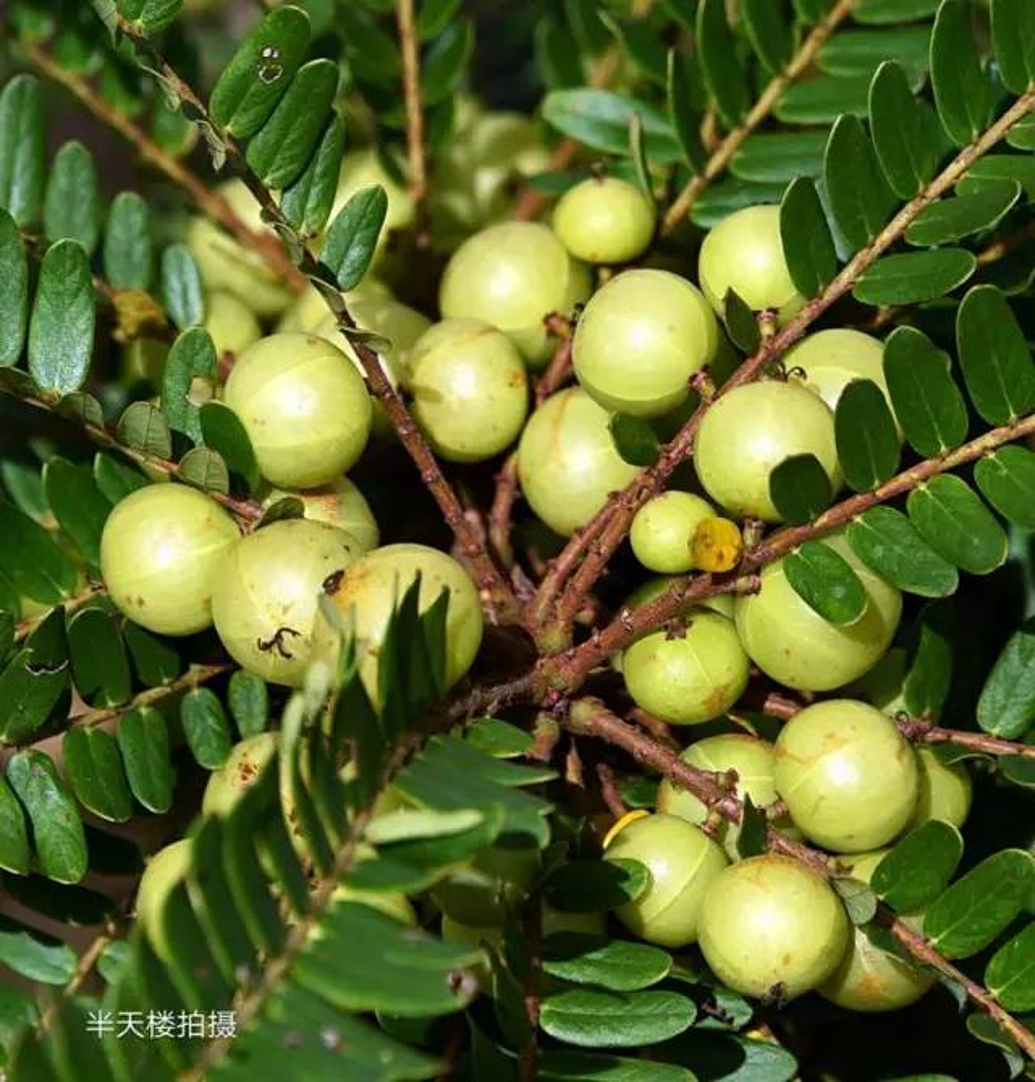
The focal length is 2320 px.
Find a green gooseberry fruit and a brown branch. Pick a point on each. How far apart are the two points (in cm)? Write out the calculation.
Green gooseberry fruit: pixel (812, 634), depth ≈ 30.7 cm
Brown branch: pixel (364, 355), depth ≈ 31.3 cm
Gap across the image ≈ 7.0 cm
Depth gap = 31.3 − 30.7 = 0.6 cm
Distance = √(gap across the image² + depth gap²) = √(7.0² + 0.6²) = 7.0 cm
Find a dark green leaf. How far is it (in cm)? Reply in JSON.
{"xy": [62, 319], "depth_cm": 32.9}
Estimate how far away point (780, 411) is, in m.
0.303
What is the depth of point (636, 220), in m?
0.346
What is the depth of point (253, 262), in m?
0.390
